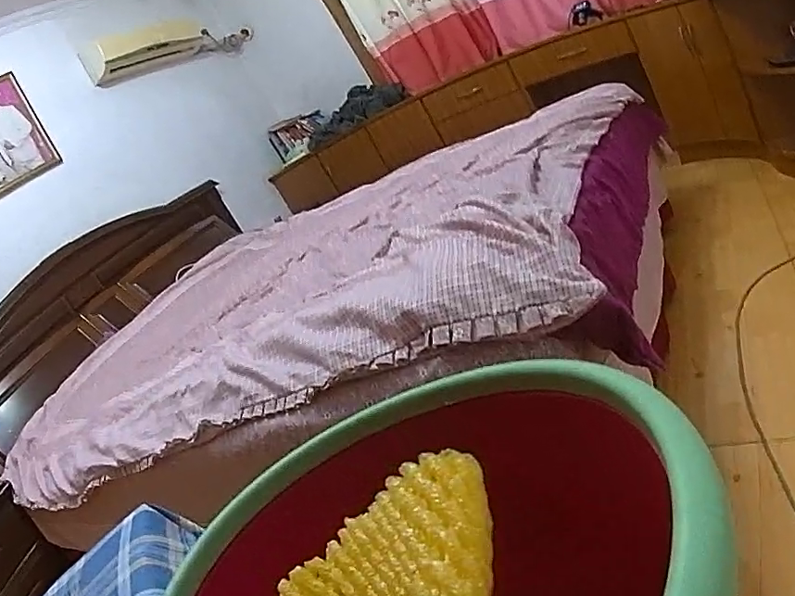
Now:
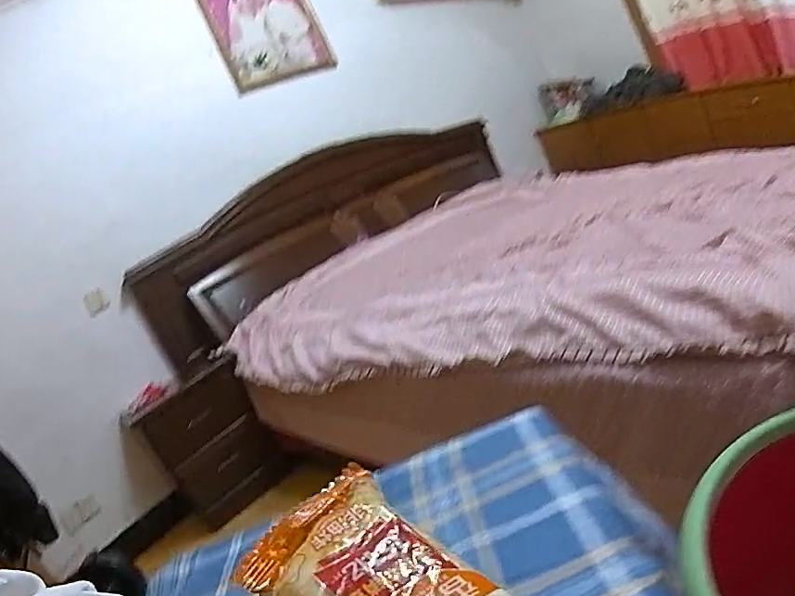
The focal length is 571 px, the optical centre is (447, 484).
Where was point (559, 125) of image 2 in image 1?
[289, 165]
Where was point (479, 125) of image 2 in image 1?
[210, 186]
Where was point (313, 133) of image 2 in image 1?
[48, 237]
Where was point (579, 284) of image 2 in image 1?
[256, 336]
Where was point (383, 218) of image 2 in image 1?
[127, 307]
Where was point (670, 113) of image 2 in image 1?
[393, 124]
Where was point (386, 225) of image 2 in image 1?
[131, 314]
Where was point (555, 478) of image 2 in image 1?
[124, 585]
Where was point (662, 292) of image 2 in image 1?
[315, 323]
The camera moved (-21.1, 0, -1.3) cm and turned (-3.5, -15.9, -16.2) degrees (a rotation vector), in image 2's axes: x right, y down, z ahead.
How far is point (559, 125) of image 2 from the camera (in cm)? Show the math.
Match in image 1: (289, 165)
Lens distortion: too large to triangulate
Depth ≈ 294.0 cm
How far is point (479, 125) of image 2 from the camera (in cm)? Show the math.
Match in image 1: (210, 186)
Lens distortion: too large to triangulate
Depth ≈ 274.5 cm
